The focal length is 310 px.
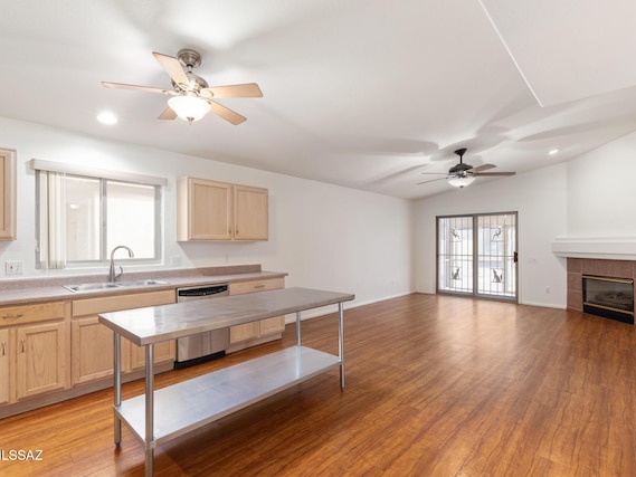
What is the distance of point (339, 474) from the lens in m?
1.80

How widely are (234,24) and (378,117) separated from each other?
1809 mm

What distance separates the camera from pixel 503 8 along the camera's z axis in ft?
5.94

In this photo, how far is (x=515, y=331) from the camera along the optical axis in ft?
15.6

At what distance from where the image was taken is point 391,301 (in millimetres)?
7100

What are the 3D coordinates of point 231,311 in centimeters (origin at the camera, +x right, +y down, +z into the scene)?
(-59, 49, 210)

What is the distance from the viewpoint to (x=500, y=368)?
134 inches

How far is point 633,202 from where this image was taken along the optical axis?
17.0 ft

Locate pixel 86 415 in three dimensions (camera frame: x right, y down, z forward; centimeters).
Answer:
(-179, 136, 233)

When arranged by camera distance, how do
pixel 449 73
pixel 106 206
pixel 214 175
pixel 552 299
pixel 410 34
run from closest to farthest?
pixel 410 34 < pixel 449 73 < pixel 106 206 < pixel 214 175 < pixel 552 299

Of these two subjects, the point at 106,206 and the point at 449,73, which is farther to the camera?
the point at 106,206

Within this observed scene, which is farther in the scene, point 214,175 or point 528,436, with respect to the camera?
point 214,175

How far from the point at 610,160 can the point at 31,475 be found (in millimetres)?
7903

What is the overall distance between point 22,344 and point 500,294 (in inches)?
313

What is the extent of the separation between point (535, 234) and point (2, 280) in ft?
27.1

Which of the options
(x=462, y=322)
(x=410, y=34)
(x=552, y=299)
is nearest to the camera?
(x=410, y=34)

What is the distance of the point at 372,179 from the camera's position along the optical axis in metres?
5.77

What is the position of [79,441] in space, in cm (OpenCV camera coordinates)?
(-159, 136, 201)

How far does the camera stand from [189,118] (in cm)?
202

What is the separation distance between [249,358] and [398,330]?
2.34 metres

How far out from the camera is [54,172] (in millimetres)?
2874

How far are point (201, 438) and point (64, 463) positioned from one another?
2.58ft
